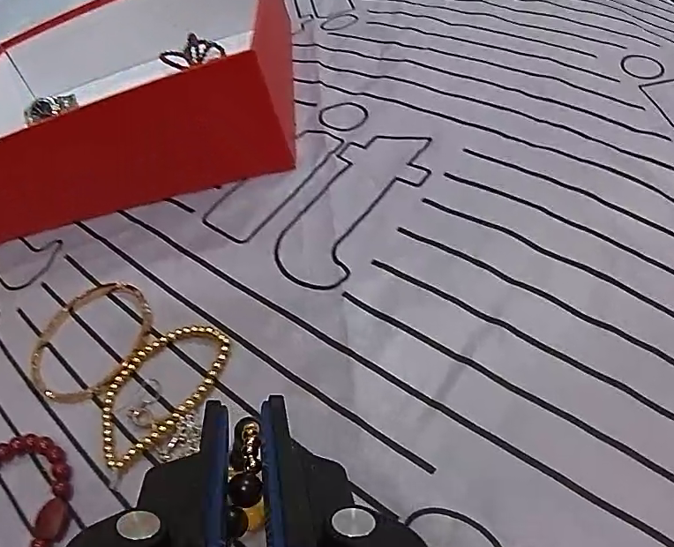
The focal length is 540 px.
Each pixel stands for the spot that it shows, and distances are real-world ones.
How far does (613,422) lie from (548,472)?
0.090 ft

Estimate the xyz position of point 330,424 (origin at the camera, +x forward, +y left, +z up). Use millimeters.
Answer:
(177, 1, -50)

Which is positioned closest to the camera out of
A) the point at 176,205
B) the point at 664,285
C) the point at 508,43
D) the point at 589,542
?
the point at 589,542

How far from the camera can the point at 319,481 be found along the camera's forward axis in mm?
84

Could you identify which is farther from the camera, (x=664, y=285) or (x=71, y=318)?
(x=71, y=318)

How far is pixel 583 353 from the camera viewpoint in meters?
0.17

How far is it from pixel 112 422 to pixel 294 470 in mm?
134

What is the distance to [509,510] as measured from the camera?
0.482ft

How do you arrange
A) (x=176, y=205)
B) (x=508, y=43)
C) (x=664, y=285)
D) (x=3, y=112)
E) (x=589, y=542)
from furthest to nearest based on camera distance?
(x=3, y=112) > (x=508, y=43) > (x=176, y=205) > (x=664, y=285) > (x=589, y=542)

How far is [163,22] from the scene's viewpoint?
36.2 centimetres

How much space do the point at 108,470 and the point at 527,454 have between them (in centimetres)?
14.5

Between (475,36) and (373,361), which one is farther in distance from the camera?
(475,36)

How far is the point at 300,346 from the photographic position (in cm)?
19.8

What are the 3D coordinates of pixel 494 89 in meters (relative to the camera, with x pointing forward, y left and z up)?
(0.270, -0.085, 0.096)

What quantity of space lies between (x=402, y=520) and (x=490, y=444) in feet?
0.12

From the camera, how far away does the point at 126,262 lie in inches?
9.62

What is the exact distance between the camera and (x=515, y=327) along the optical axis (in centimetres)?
18.5

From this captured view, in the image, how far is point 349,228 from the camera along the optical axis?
0.23 metres

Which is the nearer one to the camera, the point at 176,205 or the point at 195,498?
the point at 195,498

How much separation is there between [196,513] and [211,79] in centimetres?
18.7

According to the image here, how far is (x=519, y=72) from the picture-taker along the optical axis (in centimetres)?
27.5

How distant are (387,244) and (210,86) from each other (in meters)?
0.10

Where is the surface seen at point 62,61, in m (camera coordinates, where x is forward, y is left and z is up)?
(0.372, 0.212, 0.172)
